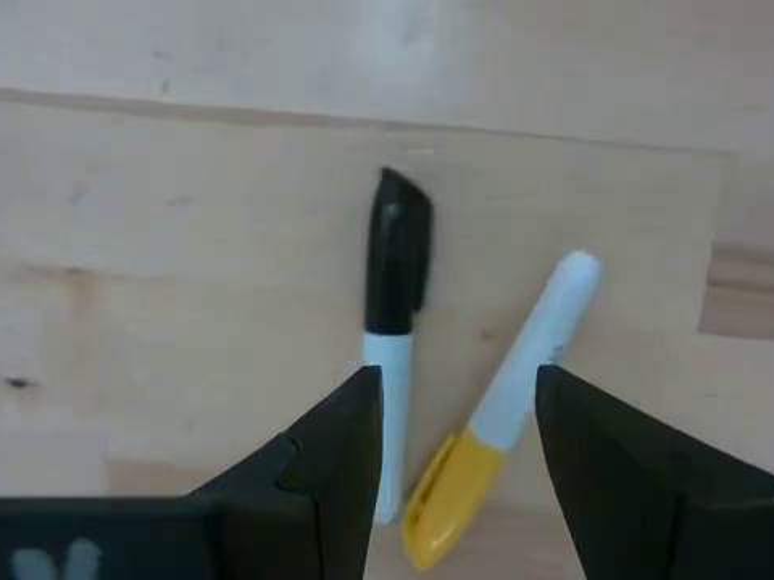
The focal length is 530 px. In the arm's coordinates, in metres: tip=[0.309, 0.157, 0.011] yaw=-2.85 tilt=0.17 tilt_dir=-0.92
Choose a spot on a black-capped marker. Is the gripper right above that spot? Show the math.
Black-capped marker: pixel (391, 323)
Going straight down, the gripper lands at: (457, 345)
Error right in the picture ~ -0.016 m
Error up in the picture ~ 0.008 m
Picture right, in the arm's axes = (cos(yaw), sin(yaw)) = (cos(-2.85), sin(-2.85)) = (-0.958, -0.287)
Picture up, in the arm's axes = (-sin(yaw), cos(yaw)) = (0.287, -0.958)
Move = error right * picture right + error up * picture up = -0.016 * (-0.958, -0.287) + 0.008 * (0.287, -0.958) = (0.018, -0.003) m
New position = tip + move = (0.309, 0.157) + (0.018, -0.003) = (0.327, 0.154) m
Distance to move = sqrt(0.018**2 + (-0.003)**2) = 0.018 m
Lined up (within 0.02 m)? 0.018 < 0.02, so yes
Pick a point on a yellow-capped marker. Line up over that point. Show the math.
Yellow-capped marker: pixel (511, 387)
Going straight down, the gripper lands at: (457, 345)
Error right in the picture ~ 0.013 m
Error up in the picture ~ -0.008 m
Picture right, in the arm's axes = (cos(yaw), sin(yaw)) = (cos(-2.85), sin(-2.85)) = (-0.958, -0.287)
Picture up, in the arm's axes = (-sin(yaw), cos(yaw)) = (0.287, -0.958)
Move = error right * picture right + error up * picture up = 0.013 * (-0.958, -0.287) + (-0.008) * (0.287, -0.958) = (-0.015, 0.004) m
New position = tip + move = (0.309, 0.157) + (-0.015, 0.004) = (0.294, 0.161) m
Distance to move = sqrt((-0.015)**2 + 0.004**2) = 0.016 m
Lined up to begin with (within 0.02 m)? 0.016 < 0.02, so yes
